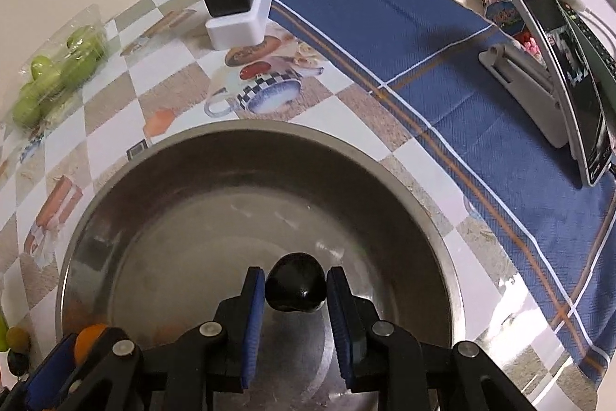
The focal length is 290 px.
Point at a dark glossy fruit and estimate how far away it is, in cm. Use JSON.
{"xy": [296, 286], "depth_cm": 11.8}
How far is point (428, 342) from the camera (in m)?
0.11
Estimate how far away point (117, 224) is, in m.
0.16
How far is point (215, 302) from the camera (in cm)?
15.1
